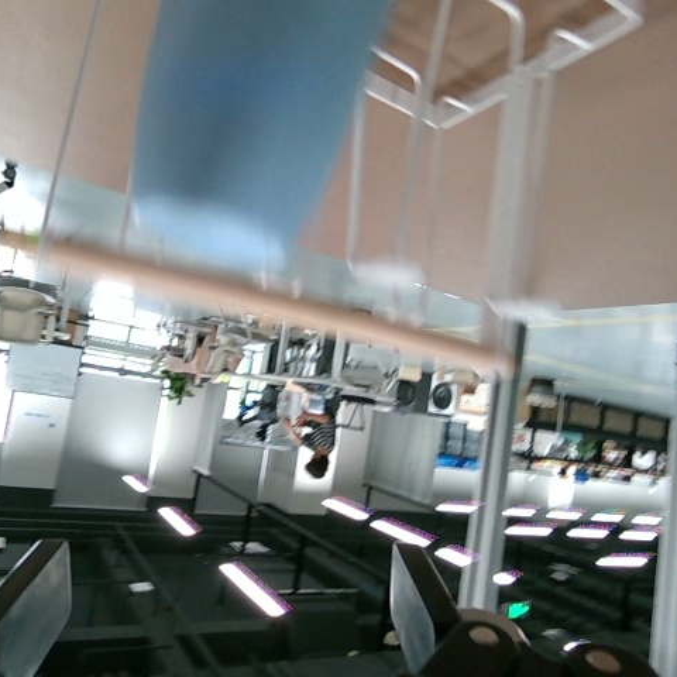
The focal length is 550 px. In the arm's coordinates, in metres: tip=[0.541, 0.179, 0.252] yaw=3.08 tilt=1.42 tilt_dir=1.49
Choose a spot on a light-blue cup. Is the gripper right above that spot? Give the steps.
Light-blue cup: pixel (251, 127)
Where the gripper would land: above the picture
Error right in the picture ≈ -0.016 m
Error up in the picture ≈ -0.006 m
Picture right, in the arm's axes = (cos(yaw), sin(yaw)) = (cos(3.08), sin(3.08)) = (-0.998, 0.062)
Picture up, in the arm's axes = (-sin(yaw), cos(yaw)) = (-0.062, -0.998)
Move = error right × picture right + error up × picture up = -0.016 × (-0.998, 0.062) + (-0.006) × (-0.062, -0.998) = (0.016, 0.005) m
New position = tip + move = (0.541, 0.179) + (0.016, 0.005) = (0.557, 0.184) m
Distance to move = √(0.016² + 0.005²) = 0.017 m
Lined up (within 0.02 m)? 0.017 < 0.02, so yes
